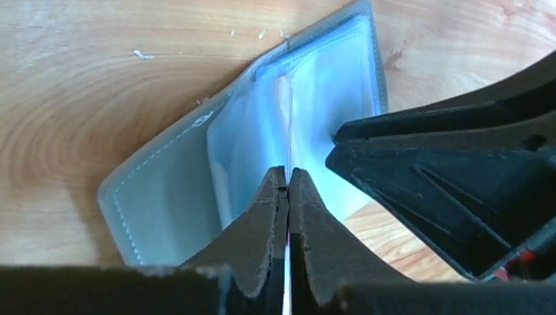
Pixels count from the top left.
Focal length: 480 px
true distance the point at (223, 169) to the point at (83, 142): 2 in
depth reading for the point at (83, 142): 6 in
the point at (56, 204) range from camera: 6 in
